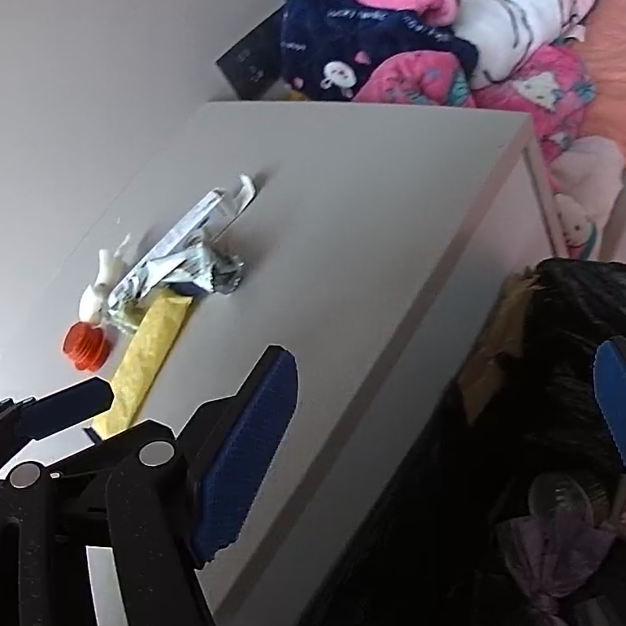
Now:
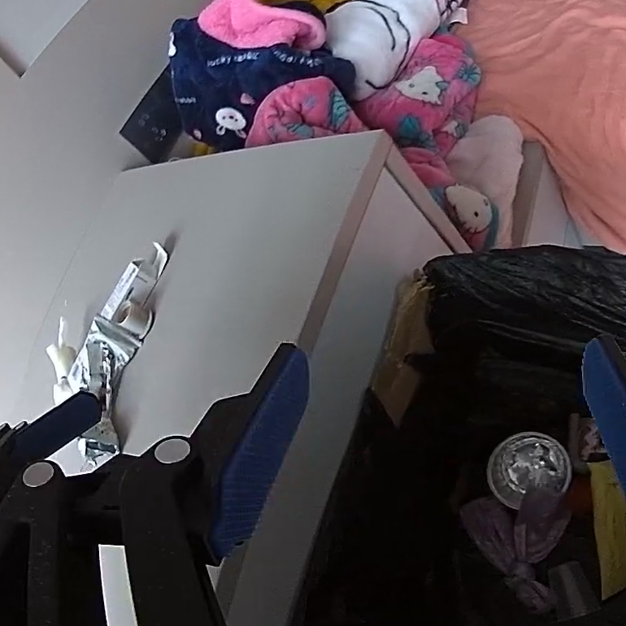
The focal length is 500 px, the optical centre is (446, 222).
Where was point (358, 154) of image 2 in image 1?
[501, 131]
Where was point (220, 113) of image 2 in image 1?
[330, 66]
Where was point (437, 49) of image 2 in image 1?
[556, 58]
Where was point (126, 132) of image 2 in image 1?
[222, 63]
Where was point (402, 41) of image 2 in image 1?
[524, 41]
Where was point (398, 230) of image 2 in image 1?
[518, 221]
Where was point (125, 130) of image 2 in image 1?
[222, 61]
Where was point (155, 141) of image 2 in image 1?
[250, 81]
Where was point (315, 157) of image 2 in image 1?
[448, 125]
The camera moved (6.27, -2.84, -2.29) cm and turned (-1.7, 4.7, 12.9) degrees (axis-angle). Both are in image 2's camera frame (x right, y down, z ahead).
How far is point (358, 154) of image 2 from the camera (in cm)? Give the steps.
Match in image 1: (501, 131)
Lens distortion: small
Corrected for the turn = (501, 131) rotated by (1.7, -4.7, -12.9) degrees = (437, 111)
Disparity in x = 437 - 358 = 79 px
Pixels from centre = 437 - 446 = -9 px
Depth = (focal length * move right - pixels from centre * move ahead) / disparity = (500 * 6.27 - (-9) * (-2.29)) / 79 = (3135 - 20.61) / 79 = 3114.39 / 79 = 39.4 cm
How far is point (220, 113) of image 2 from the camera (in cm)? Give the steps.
Match in image 1: (330, 66)
Lens distortion: too large to triangulate
Depth by eye ~ 62.3 cm
